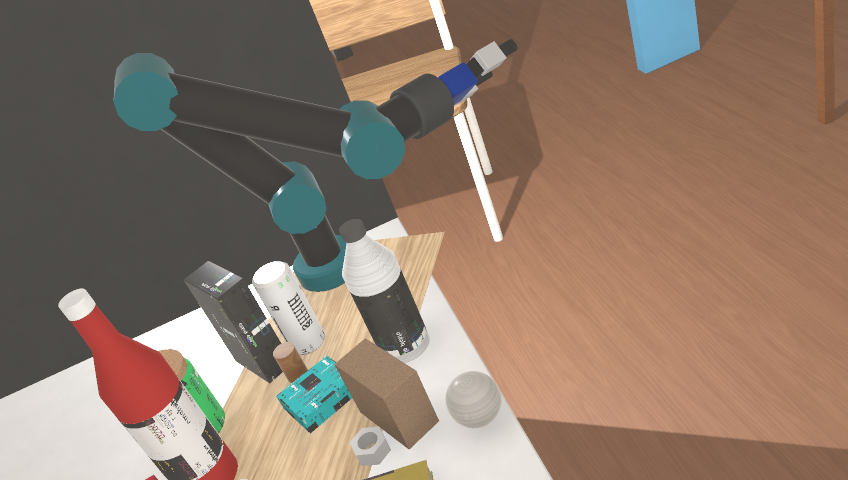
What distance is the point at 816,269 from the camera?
1.81m

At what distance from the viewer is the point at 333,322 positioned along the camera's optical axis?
111.7 centimetres

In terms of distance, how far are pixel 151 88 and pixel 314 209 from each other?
0.28m

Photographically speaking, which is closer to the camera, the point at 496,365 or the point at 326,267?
the point at 326,267

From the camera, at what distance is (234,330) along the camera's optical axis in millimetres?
1005

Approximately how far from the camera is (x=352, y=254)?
3.032 ft

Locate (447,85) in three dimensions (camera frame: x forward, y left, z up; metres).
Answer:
(1.048, -0.032, 0.209)

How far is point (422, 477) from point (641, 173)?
1698 mm

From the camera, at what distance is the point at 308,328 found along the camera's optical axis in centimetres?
105.6

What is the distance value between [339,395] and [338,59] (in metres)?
3.10

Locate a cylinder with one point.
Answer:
[289,361]

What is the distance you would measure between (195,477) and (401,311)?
30.8 cm

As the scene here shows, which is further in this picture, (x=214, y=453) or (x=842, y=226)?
(x=842, y=226)

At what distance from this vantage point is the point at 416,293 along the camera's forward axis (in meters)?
1.11

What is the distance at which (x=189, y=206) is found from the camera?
51.49 inches

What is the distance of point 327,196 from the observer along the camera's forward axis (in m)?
1.38

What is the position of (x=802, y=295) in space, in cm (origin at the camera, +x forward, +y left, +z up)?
(176.3, -86.1, -12.6)

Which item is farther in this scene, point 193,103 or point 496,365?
point 496,365
